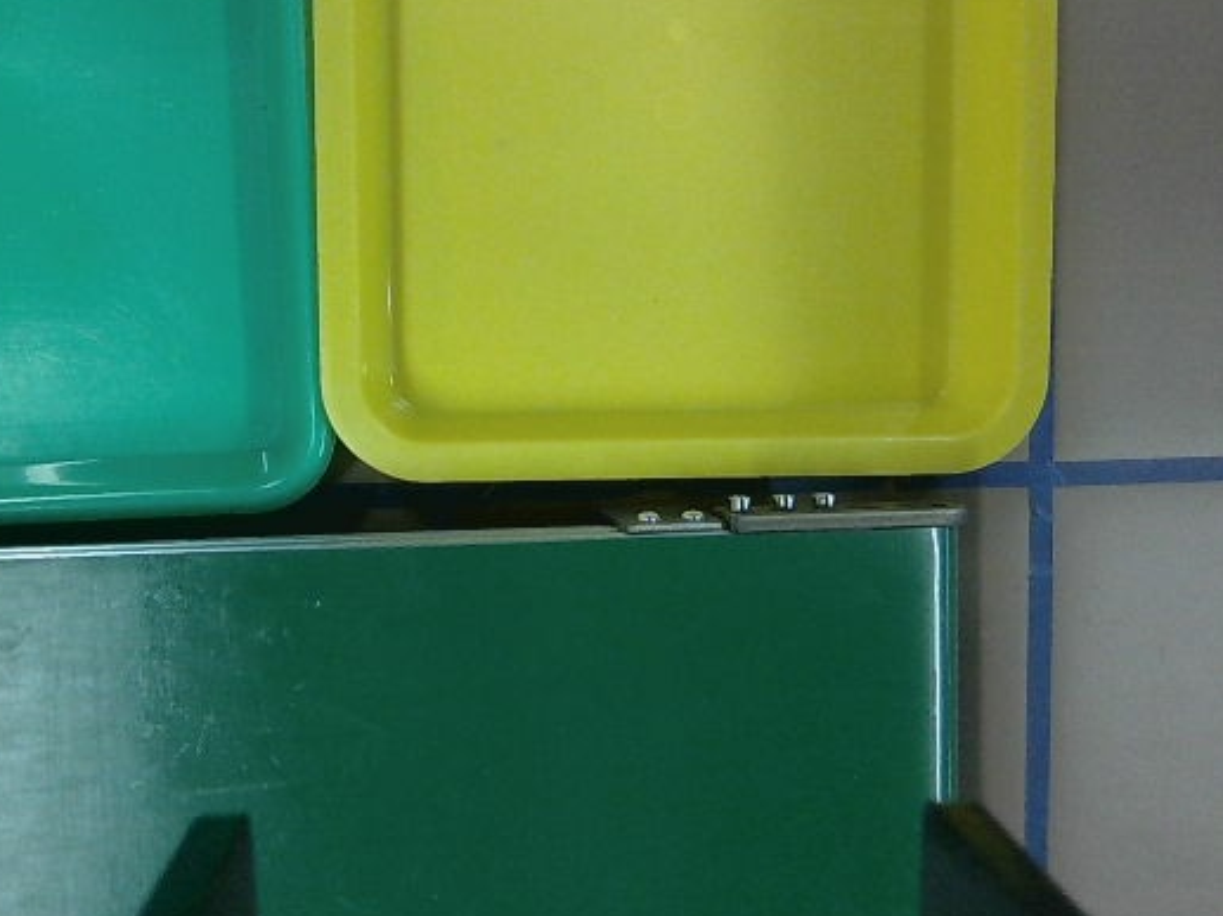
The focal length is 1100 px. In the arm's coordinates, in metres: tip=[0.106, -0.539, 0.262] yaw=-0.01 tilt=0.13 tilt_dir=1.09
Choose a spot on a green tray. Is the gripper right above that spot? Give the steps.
Green tray: at (29, 237)
Going straight down, the gripper lands at: (504, 620)
Offset right in the picture ≈ -0.167 m
Offset up in the picture ≈ 0.137 m
Picture right, in the arm's axes = (cos(yaw), sin(yaw)) = (cos(-0.01), sin(-0.01)) = (1.000, -0.010)
Picture up, in the arm's axes = (-sin(yaw), cos(yaw)) = (0.010, 1.000)
Move = offset right × picture right + offset up × picture up = -0.167 × (1.000, -0.010) + 0.137 × (0.010, 1.000) = (-0.166, 0.139) m
New position = tip + move = (0.106, -0.539) + (-0.166, 0.139) = (-0.060, -0.400) m
Length of the move = √((-0.166)² + 0.139²) = 0.217 m
Lined up (within 0.02 m)? 0.217 ≥ 0.02, so no
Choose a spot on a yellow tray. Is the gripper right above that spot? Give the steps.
Yellow tray: at (687, 143)
Going straight down, the gripper lands at: (504, 620)
Offset right in the picture ≈ 0.077 m
Offset up in the picture ≈ 0.169 m
Picture right, in the arm's axes = (cos(yaw), sin(yaw)) = (cos(-0.01), sin(-0.01)) = (1.000, -0.010)
Picture up, in the arm's axes = (-sin(yaw), cos(yaw)) = (0.010, 1.000)
Move = offset right × picture right + offset up × picture up = 0.077 × (1.000, -0.010) + 0.169 × (0.010, 1.000) = (0.079, 0.168) m
New position = tip + move = (0.106, -0.539) + (0.079, 0.168) = (0.185, -0.371) m
Length of the move = √(0.079² + 0.168²) = 0.186 m
Lined up (within 0.02 m)? 0.186 ≥ 0.02, so no
